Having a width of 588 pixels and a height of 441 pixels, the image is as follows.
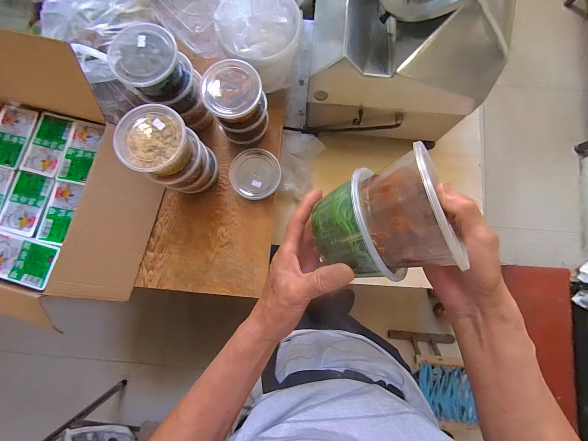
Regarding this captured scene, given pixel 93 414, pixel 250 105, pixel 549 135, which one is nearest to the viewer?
pixel 250 105

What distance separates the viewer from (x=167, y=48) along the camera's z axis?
0.434m

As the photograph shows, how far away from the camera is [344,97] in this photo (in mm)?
657

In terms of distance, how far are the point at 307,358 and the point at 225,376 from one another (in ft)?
0.425

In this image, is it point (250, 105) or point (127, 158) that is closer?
point (127, 158)

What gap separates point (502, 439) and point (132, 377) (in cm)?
161.1

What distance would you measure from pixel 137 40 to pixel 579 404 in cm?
222.0

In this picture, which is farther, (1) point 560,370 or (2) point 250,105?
(1) point 560,370

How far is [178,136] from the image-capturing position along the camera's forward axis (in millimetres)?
412

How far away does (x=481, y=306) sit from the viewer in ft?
0.849

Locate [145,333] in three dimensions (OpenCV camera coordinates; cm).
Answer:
(-83.2, 63.1, 144.5)

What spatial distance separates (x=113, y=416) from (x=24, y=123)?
4.398 feet

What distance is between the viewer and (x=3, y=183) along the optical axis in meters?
0.584

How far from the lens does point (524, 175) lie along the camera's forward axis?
1452 mm

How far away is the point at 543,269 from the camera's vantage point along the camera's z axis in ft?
4.230

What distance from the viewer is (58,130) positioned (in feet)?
1.957

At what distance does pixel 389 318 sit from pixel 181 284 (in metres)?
1.053

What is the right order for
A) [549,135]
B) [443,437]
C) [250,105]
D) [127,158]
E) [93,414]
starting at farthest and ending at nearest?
[549,135] → [93,414] → [250,105] → [127,158] → [443,437]

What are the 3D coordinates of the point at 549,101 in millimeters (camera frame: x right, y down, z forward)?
(1485, -695, 1504)

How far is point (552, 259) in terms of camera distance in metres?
1.344

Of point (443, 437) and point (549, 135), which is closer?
point (443, 437)

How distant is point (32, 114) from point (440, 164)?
1112mm

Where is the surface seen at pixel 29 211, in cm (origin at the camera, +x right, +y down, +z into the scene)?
(-59.5, -1.9, 58.0)
